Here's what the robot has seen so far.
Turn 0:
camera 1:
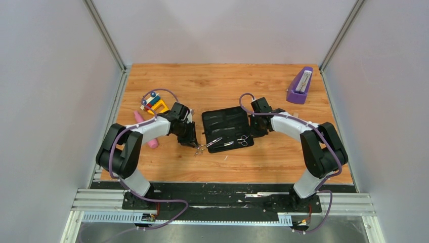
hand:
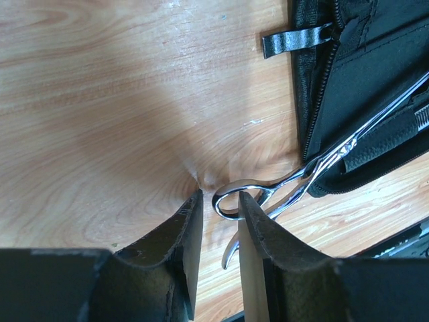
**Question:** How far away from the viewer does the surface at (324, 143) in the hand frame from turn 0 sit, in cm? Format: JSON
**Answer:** {"answer_cm": 15.4}

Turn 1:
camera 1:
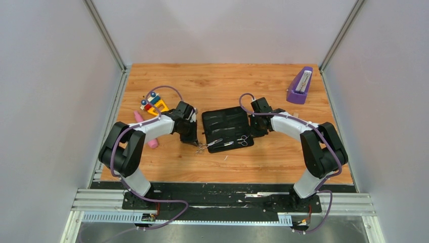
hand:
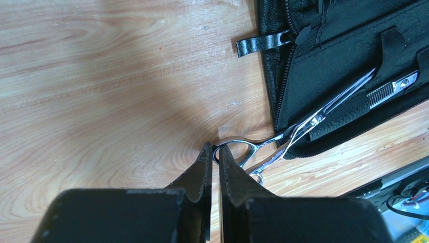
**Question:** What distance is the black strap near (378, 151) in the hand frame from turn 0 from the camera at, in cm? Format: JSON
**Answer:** {"answer_cm": 17.1}

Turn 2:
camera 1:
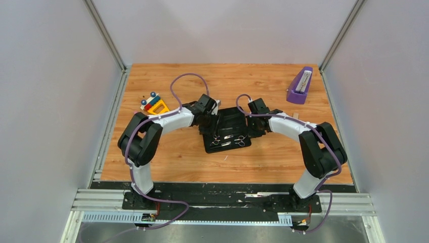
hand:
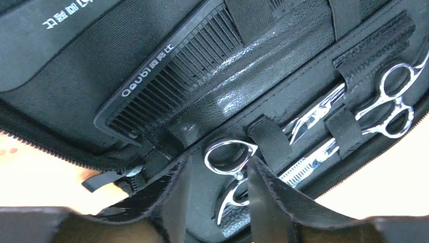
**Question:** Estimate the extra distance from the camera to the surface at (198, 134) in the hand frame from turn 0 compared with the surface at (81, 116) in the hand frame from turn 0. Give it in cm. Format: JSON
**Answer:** {"answer_cm": 2.5}

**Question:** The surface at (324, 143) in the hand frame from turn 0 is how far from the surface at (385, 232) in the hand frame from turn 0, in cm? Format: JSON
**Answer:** {"answer_cm": 20.6}

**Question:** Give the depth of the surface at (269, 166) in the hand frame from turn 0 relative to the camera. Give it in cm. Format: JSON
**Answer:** {"answer_cm": 16.1}

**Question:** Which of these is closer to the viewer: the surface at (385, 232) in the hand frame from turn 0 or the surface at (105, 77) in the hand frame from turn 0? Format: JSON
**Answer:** {"answer": "surface at (105, 77) in the hand frame from turn 0"}

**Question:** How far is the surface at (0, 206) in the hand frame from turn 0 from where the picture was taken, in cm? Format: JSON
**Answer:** {"answer_cm": 11.1}

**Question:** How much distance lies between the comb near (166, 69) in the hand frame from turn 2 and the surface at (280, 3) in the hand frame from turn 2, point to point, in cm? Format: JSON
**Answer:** {"answer_cm": 6.3}

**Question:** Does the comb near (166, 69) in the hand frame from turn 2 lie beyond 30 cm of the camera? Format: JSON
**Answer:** {"answer": false}

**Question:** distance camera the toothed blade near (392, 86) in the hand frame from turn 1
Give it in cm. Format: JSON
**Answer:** {"answer_cm": 16.7}

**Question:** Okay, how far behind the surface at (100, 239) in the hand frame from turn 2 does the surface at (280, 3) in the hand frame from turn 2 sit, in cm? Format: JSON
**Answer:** {"answer_cm": 7.9}

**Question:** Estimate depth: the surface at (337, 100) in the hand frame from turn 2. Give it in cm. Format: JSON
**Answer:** {"answer_cm": 15.9}

